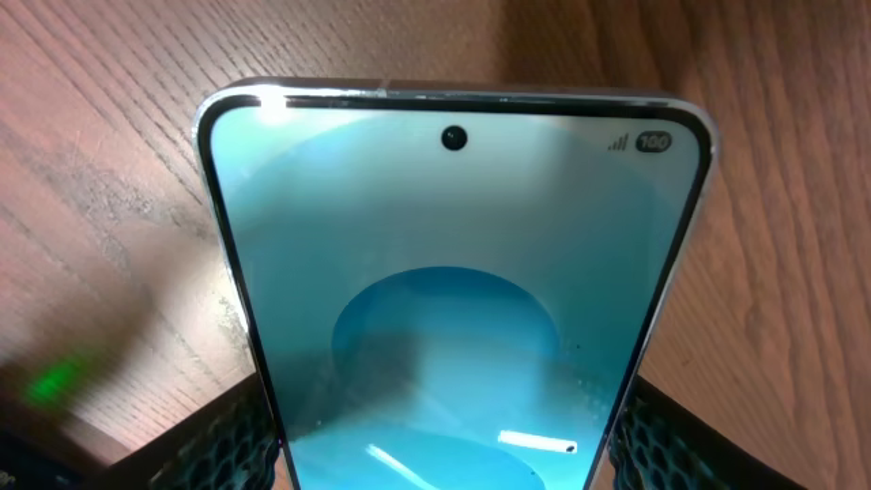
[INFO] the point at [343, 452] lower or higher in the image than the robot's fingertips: lower
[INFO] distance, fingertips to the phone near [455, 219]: 0.047 metres
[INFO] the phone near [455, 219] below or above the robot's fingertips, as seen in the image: above
